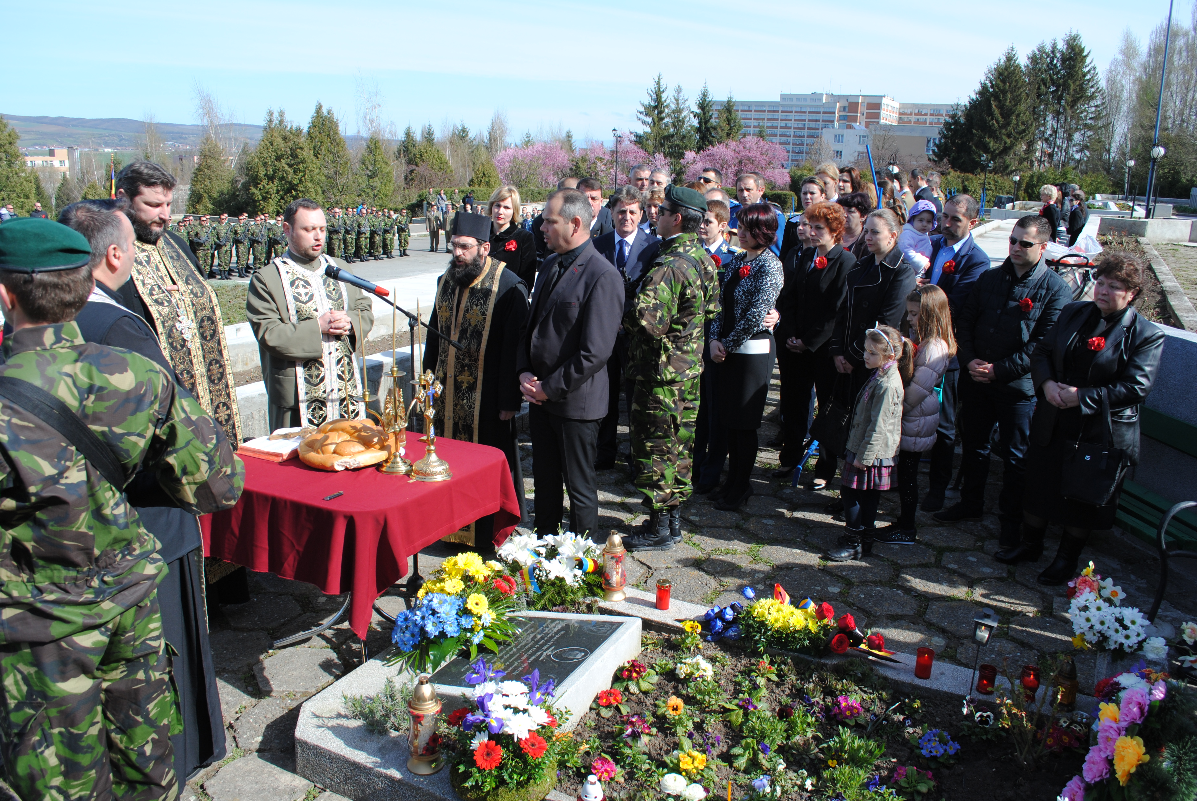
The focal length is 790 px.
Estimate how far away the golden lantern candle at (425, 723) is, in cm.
278.1
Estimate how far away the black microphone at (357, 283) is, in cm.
359.0
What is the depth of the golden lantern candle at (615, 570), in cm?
397.9
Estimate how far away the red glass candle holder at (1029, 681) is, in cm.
309.4
